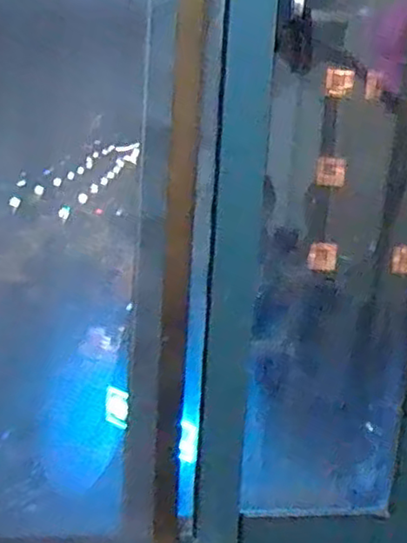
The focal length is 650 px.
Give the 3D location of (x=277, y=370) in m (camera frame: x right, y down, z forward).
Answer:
(0.097, 0.126, 0.820)

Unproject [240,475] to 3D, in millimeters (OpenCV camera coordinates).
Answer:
(49, 260, 823)

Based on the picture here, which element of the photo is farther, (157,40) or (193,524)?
(193,524)

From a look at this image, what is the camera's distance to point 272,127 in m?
0.738

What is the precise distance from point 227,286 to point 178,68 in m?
0.253

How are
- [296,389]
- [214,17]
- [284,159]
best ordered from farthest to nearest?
[296,389], [284,159], [214,17]

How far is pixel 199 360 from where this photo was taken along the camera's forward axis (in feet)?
2.564

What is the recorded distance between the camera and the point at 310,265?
805mm

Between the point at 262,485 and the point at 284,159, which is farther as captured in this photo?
the point at 262,485

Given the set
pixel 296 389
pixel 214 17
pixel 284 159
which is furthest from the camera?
pixel 296 389

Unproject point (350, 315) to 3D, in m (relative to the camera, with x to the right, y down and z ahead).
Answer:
(0.197, 0.059, 0.846)

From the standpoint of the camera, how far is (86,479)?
2.743 feet

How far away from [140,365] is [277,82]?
0.374m

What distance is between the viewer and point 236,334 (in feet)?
2.587

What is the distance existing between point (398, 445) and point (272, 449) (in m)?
0.190

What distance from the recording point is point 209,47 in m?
0.685

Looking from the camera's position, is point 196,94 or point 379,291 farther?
point 379,291

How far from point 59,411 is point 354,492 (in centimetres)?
41.2

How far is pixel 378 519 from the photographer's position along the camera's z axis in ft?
2.900

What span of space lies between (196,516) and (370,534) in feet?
0.838

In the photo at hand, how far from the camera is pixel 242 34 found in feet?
2.270

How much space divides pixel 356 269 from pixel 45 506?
0.492 m

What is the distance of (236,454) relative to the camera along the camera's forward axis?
818 mm
